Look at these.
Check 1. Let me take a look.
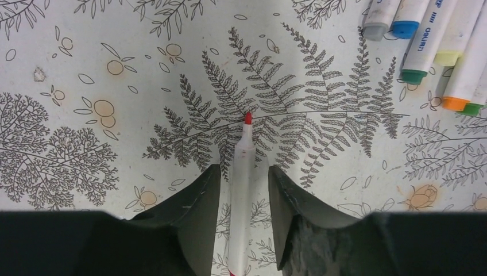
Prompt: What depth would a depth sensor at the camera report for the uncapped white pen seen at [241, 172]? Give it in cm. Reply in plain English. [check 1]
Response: I'd say 15.2 cm.

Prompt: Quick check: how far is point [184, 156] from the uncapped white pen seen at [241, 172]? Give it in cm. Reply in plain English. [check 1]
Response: About 3.6 cm.

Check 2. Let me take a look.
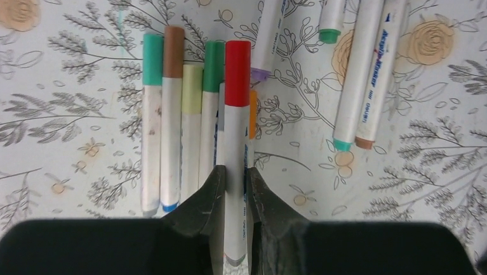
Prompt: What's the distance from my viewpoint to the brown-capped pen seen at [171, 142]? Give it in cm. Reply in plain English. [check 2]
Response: 17.5 cm from the camera.

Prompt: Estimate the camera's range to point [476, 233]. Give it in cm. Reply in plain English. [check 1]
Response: Around 3.3 cm.

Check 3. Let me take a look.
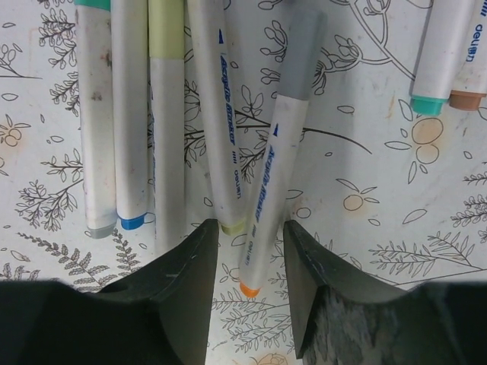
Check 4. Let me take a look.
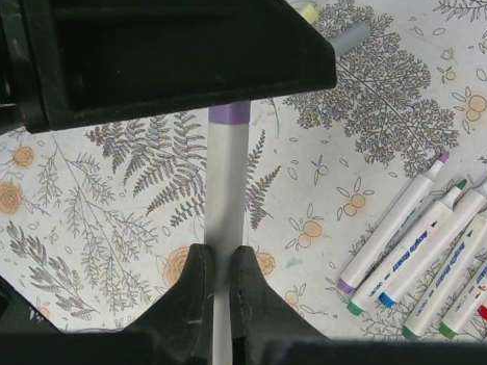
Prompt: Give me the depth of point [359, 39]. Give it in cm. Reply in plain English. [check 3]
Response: About 12.3 cm.

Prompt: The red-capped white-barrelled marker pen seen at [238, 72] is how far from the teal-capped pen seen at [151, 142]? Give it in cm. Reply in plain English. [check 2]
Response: ~8.2 cm

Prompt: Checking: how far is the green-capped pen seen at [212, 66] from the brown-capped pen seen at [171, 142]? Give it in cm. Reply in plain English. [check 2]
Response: Estimated: 5.5 cm.

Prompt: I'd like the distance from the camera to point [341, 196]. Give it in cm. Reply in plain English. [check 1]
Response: Its depth is about 16.4 cm.

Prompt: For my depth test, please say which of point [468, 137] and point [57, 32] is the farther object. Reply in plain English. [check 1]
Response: I think point [468, 137].

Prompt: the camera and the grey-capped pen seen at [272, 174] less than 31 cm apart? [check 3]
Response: yep

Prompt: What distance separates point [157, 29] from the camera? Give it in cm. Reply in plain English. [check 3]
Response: The depth is 11.8 cm.

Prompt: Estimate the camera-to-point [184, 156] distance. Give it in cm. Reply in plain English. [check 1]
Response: Roughly 15.1 cm.

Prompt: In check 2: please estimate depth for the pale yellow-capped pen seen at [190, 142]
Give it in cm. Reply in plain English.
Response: It's roughly 17.6 cm from the lens.

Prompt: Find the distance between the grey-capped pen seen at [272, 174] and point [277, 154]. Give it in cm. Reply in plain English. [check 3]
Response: Approximately 0.9 cm.

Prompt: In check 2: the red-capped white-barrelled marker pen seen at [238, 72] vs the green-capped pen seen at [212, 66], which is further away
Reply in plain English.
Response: Looks like the green-capped pen.

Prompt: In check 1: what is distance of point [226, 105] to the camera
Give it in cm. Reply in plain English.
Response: 14.5 cm, roughly.

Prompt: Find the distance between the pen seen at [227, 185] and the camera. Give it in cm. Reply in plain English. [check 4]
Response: Depth: 13.5 cm.

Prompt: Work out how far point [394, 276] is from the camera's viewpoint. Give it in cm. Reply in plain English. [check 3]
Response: About 15.8 cm from the camera.

